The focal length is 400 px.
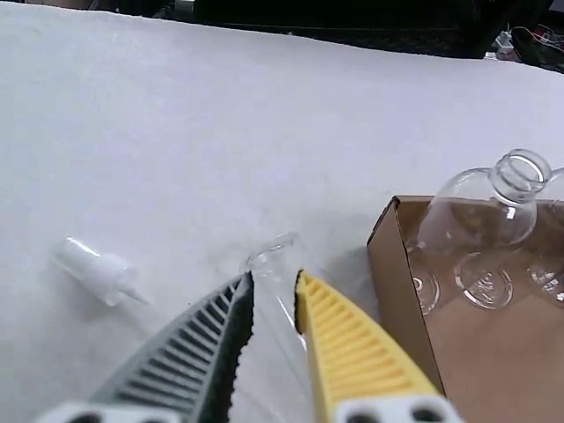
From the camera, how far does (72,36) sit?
0.331 metres

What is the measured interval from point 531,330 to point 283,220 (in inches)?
6.34

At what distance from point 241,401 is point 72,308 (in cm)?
9.8

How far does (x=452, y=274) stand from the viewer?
0.246 metres

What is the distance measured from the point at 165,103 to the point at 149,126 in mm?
26

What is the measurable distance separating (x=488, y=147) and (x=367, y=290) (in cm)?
17.4

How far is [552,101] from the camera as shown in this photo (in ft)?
1.190

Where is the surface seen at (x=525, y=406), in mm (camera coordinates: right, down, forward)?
(128, 102, 209)

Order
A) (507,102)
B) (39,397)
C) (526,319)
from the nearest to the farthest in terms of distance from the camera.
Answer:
(39,397), (526,319), (507,102)

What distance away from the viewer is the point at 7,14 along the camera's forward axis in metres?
0.336

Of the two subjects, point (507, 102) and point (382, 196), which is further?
point (507, 102)

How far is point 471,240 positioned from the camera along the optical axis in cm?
17.1

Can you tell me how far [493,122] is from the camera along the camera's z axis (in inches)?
13.30

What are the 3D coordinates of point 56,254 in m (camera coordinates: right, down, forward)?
(-0.125, 0.023, 0.221)

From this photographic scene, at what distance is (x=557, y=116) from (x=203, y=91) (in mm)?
308

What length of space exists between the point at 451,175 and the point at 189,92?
8.26 inches

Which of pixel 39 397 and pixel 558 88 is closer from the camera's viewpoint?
pixel 39 397

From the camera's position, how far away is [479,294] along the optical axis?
0.793ft

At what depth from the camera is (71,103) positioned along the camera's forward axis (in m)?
0.287

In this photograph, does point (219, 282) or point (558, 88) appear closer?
point (219, 282)

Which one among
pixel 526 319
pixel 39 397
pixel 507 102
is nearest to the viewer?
pixel 39 397

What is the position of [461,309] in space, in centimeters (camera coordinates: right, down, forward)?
(10.5, 5.7, 23.4)

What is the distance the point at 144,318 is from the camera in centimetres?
20.8
